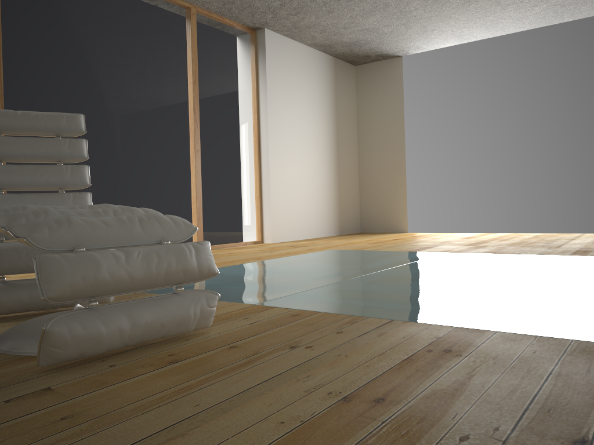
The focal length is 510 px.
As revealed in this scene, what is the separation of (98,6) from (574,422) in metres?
4.48

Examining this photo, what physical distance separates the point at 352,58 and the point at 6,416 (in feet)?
22.1

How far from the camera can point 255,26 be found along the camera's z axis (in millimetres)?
5772

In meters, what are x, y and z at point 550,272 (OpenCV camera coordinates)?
(1.40, 0.36, 2.84)

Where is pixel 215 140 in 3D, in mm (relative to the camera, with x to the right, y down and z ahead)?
(-848, -694, 5350)

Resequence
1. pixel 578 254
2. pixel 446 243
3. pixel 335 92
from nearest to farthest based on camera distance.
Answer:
1. pixel 578 254
2. pixel 446 243
3. pixel 335 92

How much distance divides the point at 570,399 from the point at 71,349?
3.83 feet

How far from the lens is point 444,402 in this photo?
1034 millimetres

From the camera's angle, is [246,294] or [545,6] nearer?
[246,294]

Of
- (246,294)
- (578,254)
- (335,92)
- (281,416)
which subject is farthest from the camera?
(335,92)

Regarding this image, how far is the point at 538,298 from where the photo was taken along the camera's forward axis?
2.09 metres

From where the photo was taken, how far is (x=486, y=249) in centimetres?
430

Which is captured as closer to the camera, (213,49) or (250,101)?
(213,49)

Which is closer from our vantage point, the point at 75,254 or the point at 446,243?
the point at 75,254

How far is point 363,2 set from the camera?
5189 millimetres

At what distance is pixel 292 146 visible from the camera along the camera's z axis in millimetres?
6210

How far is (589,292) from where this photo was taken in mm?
2196

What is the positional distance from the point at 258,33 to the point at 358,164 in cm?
253

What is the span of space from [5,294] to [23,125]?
110cm

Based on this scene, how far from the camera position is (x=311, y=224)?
256 inches

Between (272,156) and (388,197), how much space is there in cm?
215

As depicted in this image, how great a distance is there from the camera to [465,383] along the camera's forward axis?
114cm

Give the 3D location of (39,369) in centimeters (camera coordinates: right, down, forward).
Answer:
(-67, 43, 134)
